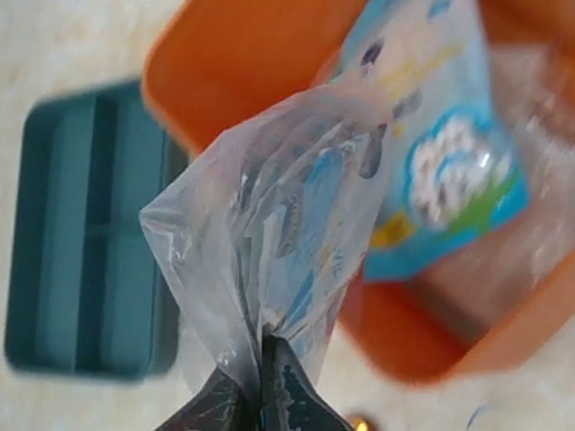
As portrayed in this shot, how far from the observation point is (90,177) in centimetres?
49.7

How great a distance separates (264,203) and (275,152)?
1.1 centimetres

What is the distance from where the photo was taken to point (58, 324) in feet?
1.689

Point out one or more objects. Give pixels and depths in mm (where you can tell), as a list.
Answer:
- clear bag (281, 220)
- blue pouch (436, 118): 325 mm

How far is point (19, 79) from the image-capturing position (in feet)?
1.962

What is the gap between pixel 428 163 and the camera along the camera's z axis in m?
0.320

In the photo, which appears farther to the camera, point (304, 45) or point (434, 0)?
point (304, 45)

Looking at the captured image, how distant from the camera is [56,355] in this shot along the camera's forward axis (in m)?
0.510

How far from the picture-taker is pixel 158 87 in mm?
334

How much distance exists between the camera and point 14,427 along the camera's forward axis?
52.3 cm

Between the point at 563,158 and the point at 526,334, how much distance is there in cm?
8.4

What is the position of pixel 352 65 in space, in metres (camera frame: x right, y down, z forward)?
(0.036, -0.083, 0.380)

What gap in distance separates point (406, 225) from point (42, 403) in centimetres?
34.5

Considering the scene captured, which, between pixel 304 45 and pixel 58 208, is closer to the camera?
pixel 304 45

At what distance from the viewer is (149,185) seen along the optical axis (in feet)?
1.596

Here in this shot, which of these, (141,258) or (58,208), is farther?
(58,208)

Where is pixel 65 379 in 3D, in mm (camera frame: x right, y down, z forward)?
(-169, 125, 501)

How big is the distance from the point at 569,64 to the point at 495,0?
5.0cm
